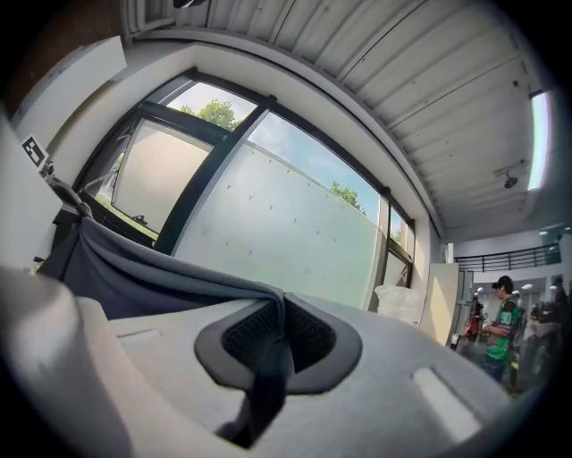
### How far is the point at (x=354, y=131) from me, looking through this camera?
~102.6cm

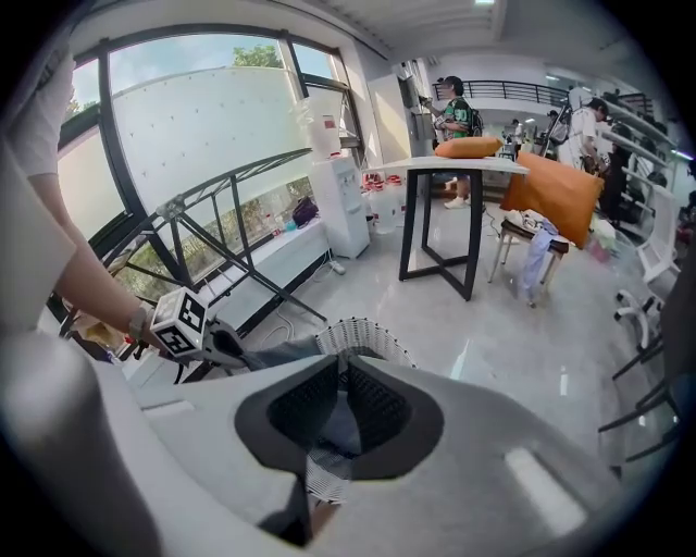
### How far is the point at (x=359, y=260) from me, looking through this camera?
~146.6cm

